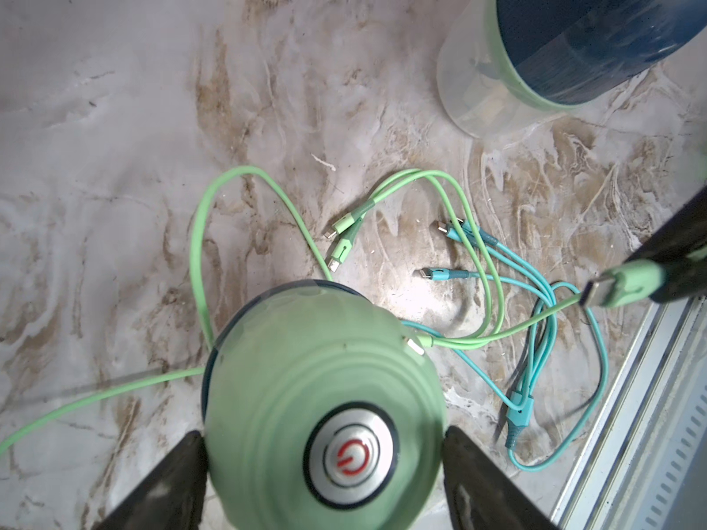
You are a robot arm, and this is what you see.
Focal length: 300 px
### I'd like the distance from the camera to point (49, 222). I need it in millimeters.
146

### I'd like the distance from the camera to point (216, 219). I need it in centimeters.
17.4

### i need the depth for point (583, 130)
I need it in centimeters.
26.6

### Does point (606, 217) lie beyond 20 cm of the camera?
Yes.

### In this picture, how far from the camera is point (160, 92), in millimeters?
164

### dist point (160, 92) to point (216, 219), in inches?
2.9

